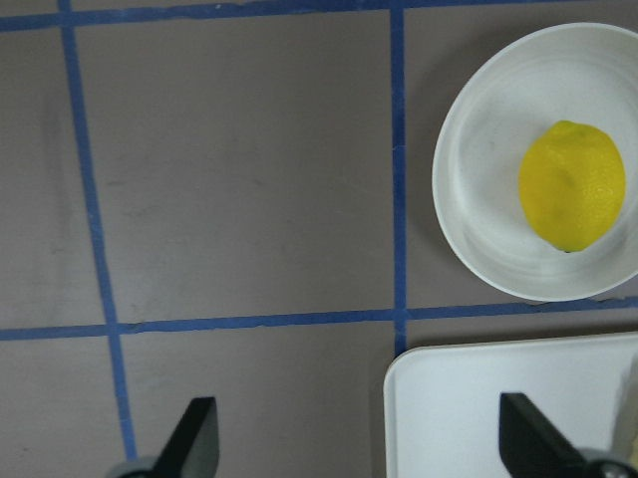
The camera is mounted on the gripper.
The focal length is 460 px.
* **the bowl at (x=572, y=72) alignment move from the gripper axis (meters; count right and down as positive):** (0.171, -0.159)
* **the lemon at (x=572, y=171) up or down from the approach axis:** up
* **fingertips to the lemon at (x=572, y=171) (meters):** 0.223
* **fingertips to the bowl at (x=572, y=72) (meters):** 0.304
